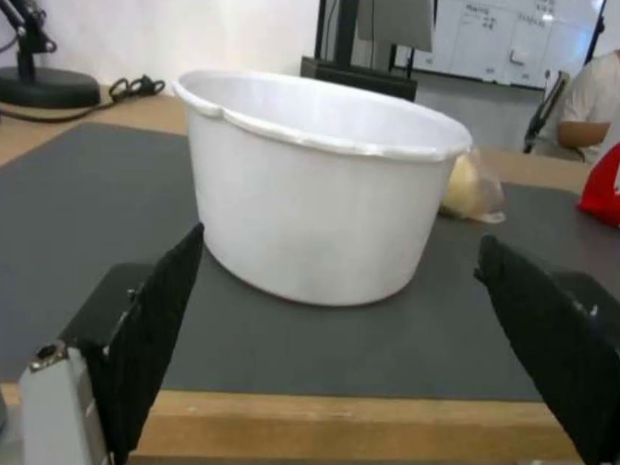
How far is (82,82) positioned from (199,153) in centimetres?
46.7

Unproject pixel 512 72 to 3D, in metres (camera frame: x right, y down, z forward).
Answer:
(1.613, -0.958, 2.855)

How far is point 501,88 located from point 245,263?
10.978 feet

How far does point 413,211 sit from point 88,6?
728 mm

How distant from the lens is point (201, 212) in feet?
0.873

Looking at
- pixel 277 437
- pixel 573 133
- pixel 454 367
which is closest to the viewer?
pixel 277 437

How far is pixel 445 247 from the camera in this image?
349 mm

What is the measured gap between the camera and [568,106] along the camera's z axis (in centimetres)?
193.6

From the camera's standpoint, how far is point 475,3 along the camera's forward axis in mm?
2673

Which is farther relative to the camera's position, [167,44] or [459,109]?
[459,109]

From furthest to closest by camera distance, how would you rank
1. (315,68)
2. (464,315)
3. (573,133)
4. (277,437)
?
(573,133) → (315,68) → (464,315) → (277,437)

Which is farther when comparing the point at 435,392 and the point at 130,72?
the point at 130,72

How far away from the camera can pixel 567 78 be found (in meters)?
2.020

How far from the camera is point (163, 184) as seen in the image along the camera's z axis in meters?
0.364

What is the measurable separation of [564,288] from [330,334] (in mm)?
152

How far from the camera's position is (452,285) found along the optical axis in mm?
291

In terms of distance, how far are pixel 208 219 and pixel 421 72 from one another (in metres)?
2.866

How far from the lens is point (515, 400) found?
20.4 cm

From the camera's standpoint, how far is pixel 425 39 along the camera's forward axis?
1.713m

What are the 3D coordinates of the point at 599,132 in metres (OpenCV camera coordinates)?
(1.403, -0.364, 1.720)

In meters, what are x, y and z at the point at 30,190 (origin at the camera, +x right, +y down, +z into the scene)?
(-0.239, -0.027, 0.307)

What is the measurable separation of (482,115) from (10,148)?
10.841ft

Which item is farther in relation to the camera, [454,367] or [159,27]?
[159,27]
